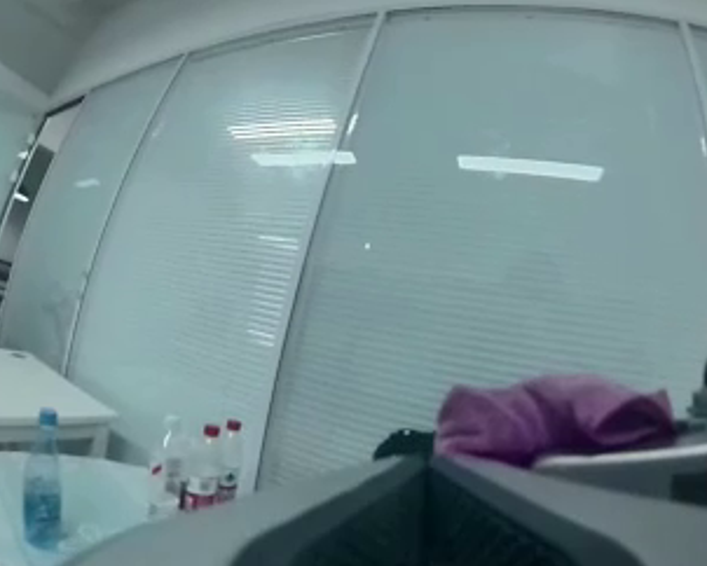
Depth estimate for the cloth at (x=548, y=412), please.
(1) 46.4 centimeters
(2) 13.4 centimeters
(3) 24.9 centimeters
(2)
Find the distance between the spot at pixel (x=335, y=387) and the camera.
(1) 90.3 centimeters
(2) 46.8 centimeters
(1)
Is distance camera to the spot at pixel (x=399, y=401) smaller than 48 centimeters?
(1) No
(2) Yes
(1)
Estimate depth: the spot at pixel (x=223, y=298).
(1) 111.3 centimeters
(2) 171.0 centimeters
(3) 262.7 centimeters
(1)
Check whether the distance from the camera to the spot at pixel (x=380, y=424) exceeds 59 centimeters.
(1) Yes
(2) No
(1)
